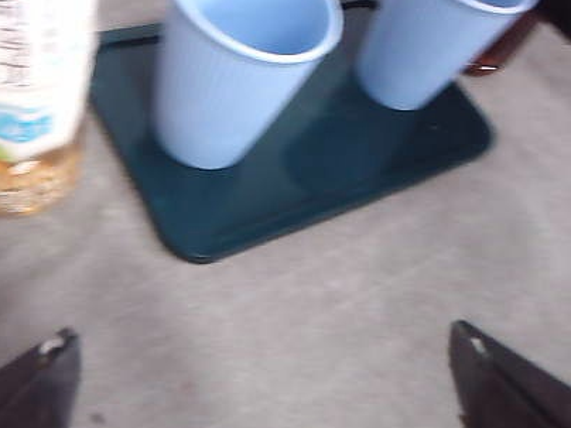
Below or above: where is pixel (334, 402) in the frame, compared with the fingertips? In the frame, pixel (334, 402) is below the fingertips.
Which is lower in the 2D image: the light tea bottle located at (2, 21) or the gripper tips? In the 2D image, the gripper tips appear lower than the light tea bottle located at (2, 21).
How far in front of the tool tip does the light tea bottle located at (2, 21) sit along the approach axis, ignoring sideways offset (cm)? The light tea bottle located at (2, 21) is 11.4 cm ahead.
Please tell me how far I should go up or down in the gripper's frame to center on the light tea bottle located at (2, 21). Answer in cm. The up/down move of the end effector in its own frame that lines it up with the light tea bottle located at (2, 21) is 4.9 cm up.
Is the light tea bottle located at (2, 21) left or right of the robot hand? I'd say left.
